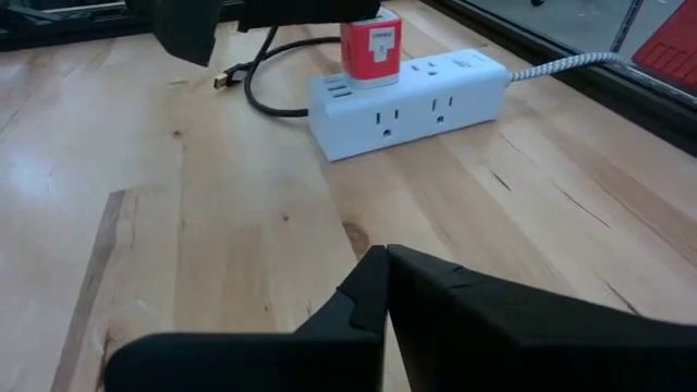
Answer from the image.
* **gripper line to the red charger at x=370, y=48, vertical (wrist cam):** 6.4 cm up
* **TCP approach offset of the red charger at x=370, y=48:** 12.4 cm
